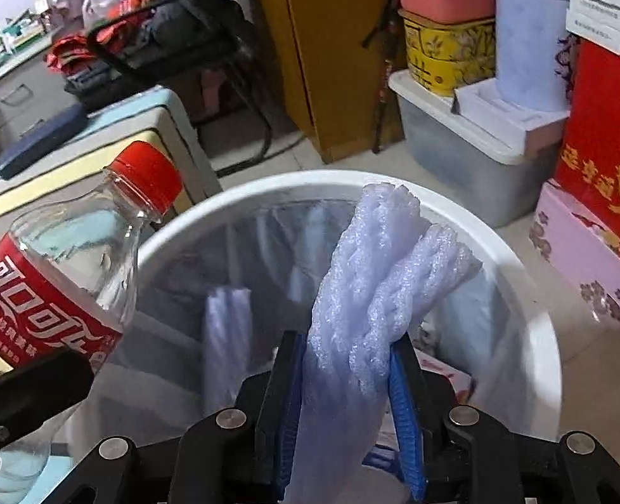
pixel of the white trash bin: (544, 353)
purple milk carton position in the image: no purple milk carton in this image
